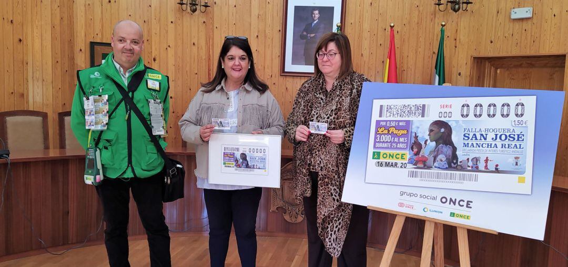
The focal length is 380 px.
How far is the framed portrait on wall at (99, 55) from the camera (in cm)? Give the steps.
Edge pixels: (92, 41), (92, 67)
Real span ≈ 29.7 cm
Span in the image = 67 - 41 = 26 px
Depth = focal length × real span / span in the image = 380 × 29.7 / 26 = 434.1 cm
